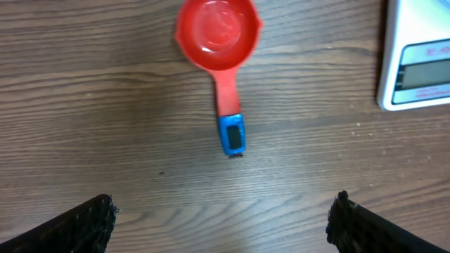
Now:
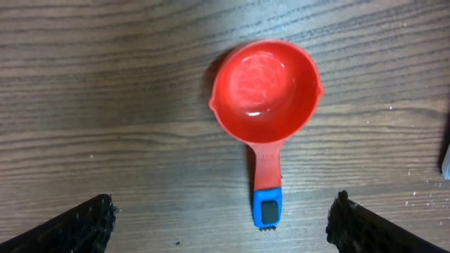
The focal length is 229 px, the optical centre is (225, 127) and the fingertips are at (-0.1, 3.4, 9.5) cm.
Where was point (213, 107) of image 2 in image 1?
[178, 39]
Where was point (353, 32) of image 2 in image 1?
out of view
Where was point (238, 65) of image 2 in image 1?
[198, 9]
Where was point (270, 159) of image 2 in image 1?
[228, 85]
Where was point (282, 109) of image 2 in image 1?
[234, 42]
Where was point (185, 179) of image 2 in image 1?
[165, 113]
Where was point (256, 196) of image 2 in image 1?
[222, 121]
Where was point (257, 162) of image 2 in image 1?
[218, 89]
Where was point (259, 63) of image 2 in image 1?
[216, 8]
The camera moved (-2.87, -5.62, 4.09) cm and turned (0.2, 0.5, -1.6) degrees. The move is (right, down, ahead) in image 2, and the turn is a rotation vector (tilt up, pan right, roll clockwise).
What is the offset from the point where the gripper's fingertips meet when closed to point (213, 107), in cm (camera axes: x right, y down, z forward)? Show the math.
Same point in image 1: (178, 39)
Lens distortion: small
With the camera's turn undone = (178, 39) rotated by (-0.2, -0.5, 1.6) degrees = (178, 38)
Disparity in y = 38 - 107 = -69 px
Pixels from centre = 38 - 127 = -89 px
Depth = (focal length · move down - pixels from centre · move ahead) / disparity = (229 · (-5.62) - (-89) · 4.09) / (-69) = (-1286.98 - (-364.01)) / (-69) = -922.97 / (-69) = 13.4 cm
Right of the camera = (x - centre x) · depth / focal length = (213 - 225) · 13.4 / 229 = -0.7 cm
Down from the camera = (y - centre y) · depth / focal length = (107 - 127) · 13.4 / 229 = -1.2 cm
Offset = (right, down, depth) - fingertips = (-0.7, -1.2, 13.4) - (-0.1, 3.4, 9.5) = (-0.6, -4.6, 3.9) cm
Would the fingertips close on that exact spot? no
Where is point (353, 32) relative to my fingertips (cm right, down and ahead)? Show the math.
Same point in image 1: out of view, so can't triangulate
Depth ≈ 15.4 cm
Right of the camera = (x - centre x) · depth / focal length = (353 - 225) · 15.4 / 229 = 8.6 cm
Down from the camera = (y - centre y) · depth / focal length = (32 - 127) · 15.4 / 229 = -6.4 cm
Offset = (right, down, depth) - fingertips = (8.6, -6.4, 15.4) - (-0.1, 3.4, 9.5) = (8.7, -9.8, 5.9) cm
Would the fingertips close on that exact spot? no
